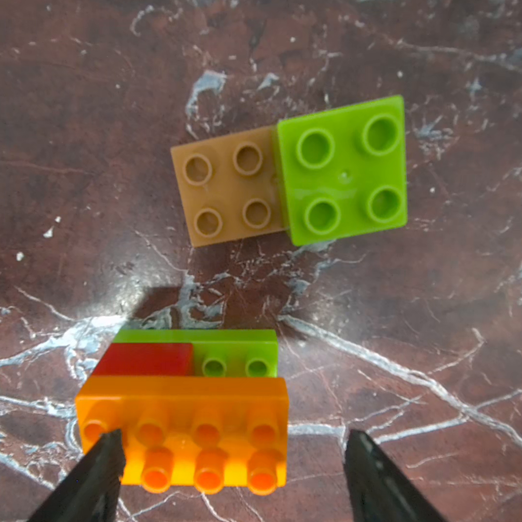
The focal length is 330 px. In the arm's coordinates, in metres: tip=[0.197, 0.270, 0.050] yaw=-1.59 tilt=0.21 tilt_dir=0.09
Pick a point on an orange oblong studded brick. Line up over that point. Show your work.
Orange oblong studded brick: pixel (206, 430)
Spot straight below the gripper: (234, 437)
Gap right in the image: about -0.008 m
Gap up in the image: about 0.002 m
Image right, in the arm's axes = (cos(yaw), sin(yaw)) = (cos(-1.59), sin(-1.59)) = (-0.019, -1.000)
Image up, in the arm's axes = (-sin(yaw), cos(yaw)) = (1.000, -0.019)
Move = gap right * image right + gap up * image up = -0.008 * (-0.019, -1.000) + 0.002 * (1.000, -0.019) = (0.002, 0.008) m
New position = tip + move = (0.197, 0.270) + (0.002, 0.008) = (0.199, 0.278) m
Length of the move = sqrt(0.002^2 + 0.008^2) = 0.008 m
Lined up to begin with (within 0.02 m)? 0.008 < 0.02, so yes
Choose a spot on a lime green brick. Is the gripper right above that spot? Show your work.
Lime green brick: pixel (342, 148)
Spot straight below the gripper: (234, 437)
Gap right in the image: about 0.028 m
Gap up in the image: about 0.078 m
Image right, in the arm's axes = (cos(yaw), sin(yaw)) = (cos(-1.59), sin(-1.59)) = (-0.019, -1.000)
Image up, in the arm's axes = (-sin(yaw), cos(yaw)) = (1.000, -0.019)
Move = gap right * image right + gap up * image up = 0.028 * (-0.019, -1.000) + 0.078 * (1.000, -0.019) = (0.077, -0.029) m
New position = tip + move = (0.197, 0.270) + (0.077, -0.029) = (0.274, 0.241) m
Length of the move = sqrt(0.077^2 + (-0.029)^2) = 0.082 m
Lined up (within 0.02 m)? 0.082 >= 0.02, so no
